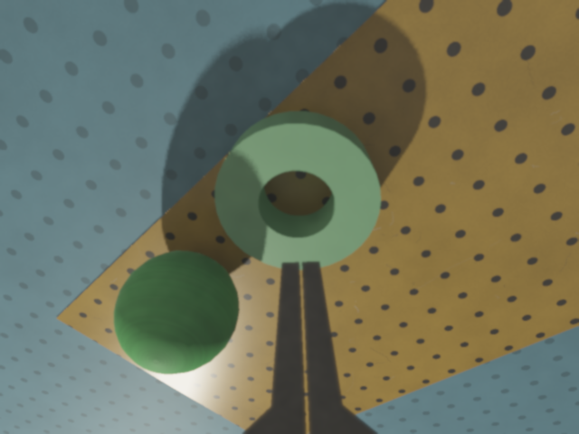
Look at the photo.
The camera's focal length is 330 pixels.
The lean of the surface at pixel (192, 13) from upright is 90 deg.
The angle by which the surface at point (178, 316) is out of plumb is 42 deg.
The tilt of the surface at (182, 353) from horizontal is 23 deg.
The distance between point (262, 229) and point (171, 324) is 2in.
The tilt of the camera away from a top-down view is 31 deg.
